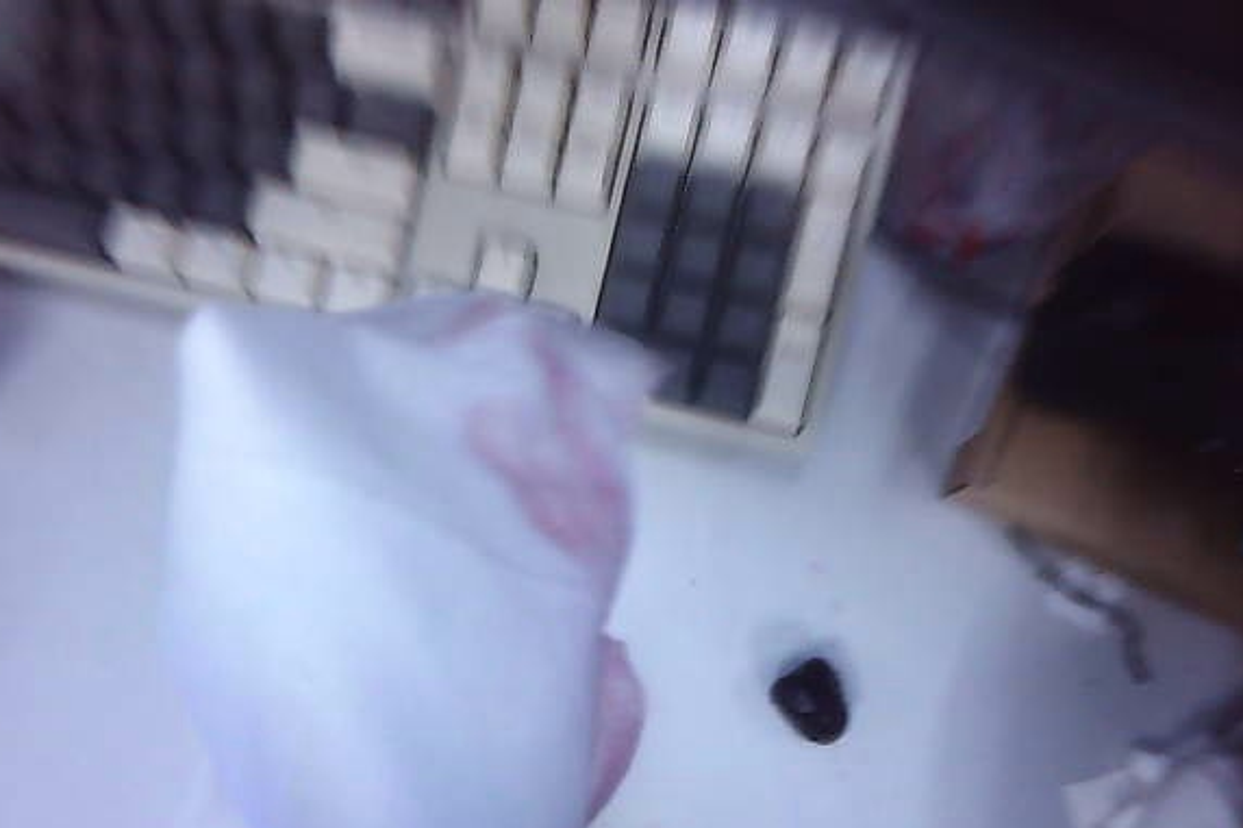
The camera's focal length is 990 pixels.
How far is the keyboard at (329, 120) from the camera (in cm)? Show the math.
True size: about 28.5 cm
Opposite edges: (12, 48), (861, 242)
Apparent size = sqrt((861 - 12)^2 + (242 - 48)^2) = 871 px
Depth = focal length * true size / apparent size = 990 * 28.5 / 871 = 32.4 cm
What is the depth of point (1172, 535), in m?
0.35
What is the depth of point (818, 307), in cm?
32.9
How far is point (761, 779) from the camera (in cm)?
35.9
